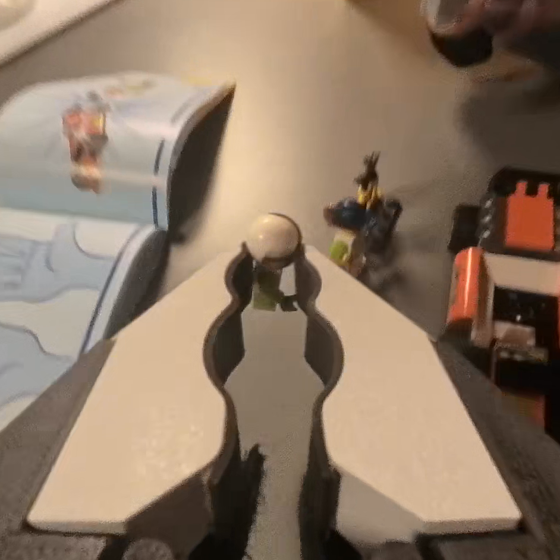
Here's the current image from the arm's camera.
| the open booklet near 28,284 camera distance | 21 centimeters |
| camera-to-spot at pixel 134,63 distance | 34 centimeters |
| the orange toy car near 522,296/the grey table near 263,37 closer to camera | the orange toy car |
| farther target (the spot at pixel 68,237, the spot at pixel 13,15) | the spot at pixel 13,15 |
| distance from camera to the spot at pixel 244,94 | 30 centimeters |
